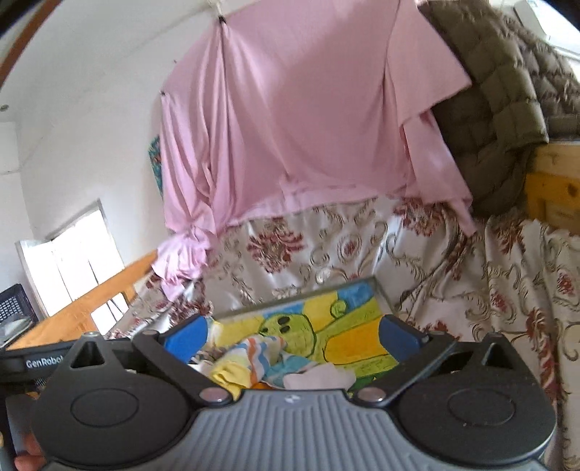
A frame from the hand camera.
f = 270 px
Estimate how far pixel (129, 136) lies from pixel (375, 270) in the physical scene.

1347 millimeters

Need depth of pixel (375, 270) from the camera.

524 millimeters

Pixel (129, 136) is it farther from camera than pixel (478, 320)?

Yep

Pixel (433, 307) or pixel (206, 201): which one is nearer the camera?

Pixel (433, 307)

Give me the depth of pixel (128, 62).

990 millimeters

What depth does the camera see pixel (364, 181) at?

889 millimeters

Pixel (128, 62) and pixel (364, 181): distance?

1407 millimeters

